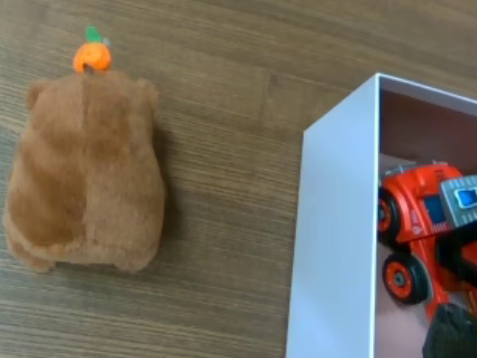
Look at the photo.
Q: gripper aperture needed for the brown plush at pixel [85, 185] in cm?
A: Approximately 6.8 centimetres.
